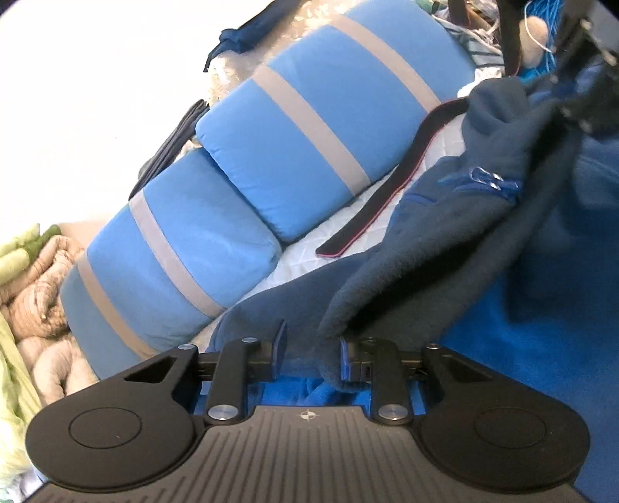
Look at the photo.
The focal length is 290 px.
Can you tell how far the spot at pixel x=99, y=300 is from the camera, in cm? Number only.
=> 57.5
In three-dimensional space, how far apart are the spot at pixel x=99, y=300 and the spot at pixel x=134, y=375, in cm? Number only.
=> 68.5
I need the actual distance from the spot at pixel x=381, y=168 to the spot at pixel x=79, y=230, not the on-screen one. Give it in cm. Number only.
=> 109.5
